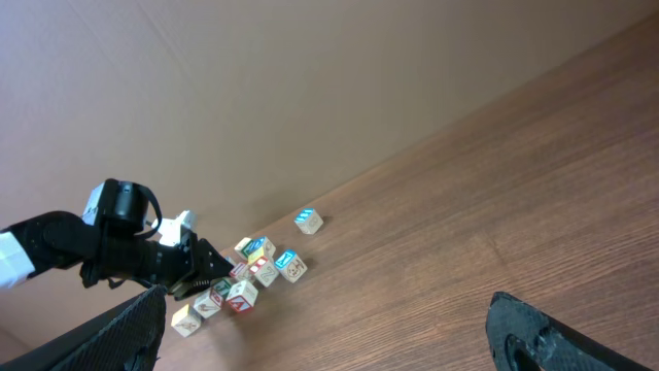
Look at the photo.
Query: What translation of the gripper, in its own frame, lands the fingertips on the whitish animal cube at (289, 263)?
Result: It's 5.2 centimetres left, 21.7 centimetres down and 30.1 centimetres forward in the gripper's frame.
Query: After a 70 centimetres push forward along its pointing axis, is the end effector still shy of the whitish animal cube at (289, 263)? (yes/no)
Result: No.
